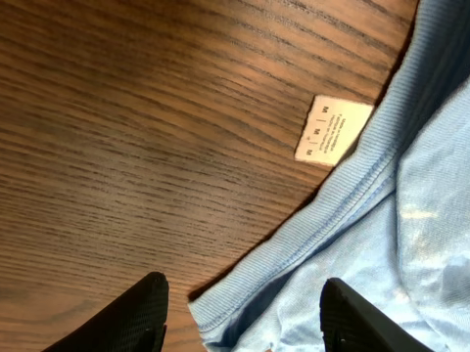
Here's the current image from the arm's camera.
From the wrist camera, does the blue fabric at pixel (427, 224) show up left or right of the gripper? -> Right.
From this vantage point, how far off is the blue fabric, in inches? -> 5.9 in.
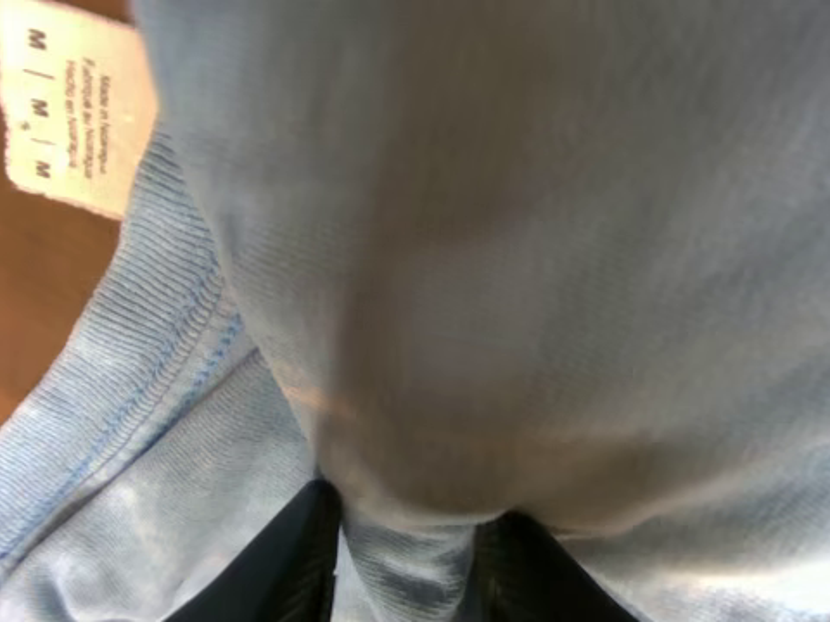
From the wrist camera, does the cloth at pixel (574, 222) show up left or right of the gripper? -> Right.
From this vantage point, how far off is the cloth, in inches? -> 2.8 in.
